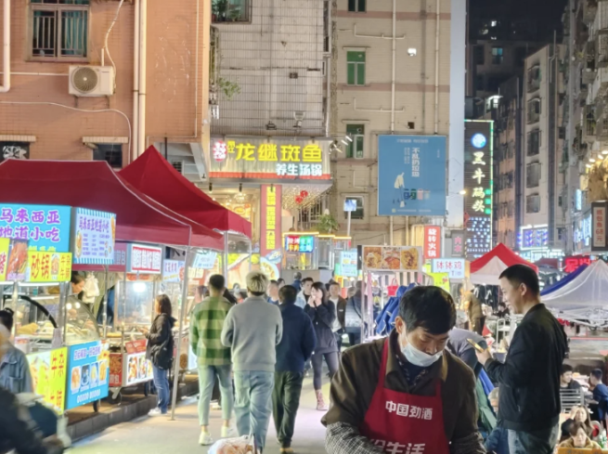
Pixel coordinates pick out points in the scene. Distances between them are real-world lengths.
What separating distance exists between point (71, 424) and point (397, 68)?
36.5 m

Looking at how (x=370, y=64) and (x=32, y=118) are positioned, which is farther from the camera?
(x=370, y=64)

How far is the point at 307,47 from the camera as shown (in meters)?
27.0

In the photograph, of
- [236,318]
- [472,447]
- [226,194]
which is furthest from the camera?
[226,194]

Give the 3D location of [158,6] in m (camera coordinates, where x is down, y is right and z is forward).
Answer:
(-4.60, -3.03, 19.75)

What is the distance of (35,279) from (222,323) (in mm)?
2324

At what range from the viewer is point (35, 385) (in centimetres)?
1004

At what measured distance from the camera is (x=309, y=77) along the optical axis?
87.5ft

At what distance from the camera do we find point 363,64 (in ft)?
152

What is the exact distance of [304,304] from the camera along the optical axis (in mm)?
22183

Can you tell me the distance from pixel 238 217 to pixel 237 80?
13.1 metres

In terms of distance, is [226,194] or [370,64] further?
[370,64]

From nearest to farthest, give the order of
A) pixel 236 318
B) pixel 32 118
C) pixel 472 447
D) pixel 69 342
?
pixel 472 447
pixel 236 318
pixel 69 342
pixel 32 118

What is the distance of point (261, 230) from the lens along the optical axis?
23575 millimetres

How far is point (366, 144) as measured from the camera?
45955 mm

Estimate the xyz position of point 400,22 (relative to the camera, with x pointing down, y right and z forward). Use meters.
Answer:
(-9.85, 4.65, 45.79)

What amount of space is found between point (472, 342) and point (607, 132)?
99.9 feet

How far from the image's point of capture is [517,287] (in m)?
6.46

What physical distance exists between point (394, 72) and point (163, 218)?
34.5 meters

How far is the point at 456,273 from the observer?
94.2 feet

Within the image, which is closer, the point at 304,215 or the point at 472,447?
the point at 472,447

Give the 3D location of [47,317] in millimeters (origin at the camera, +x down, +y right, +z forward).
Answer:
(1325, -3771, 13956)

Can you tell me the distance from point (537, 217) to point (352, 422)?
250ft
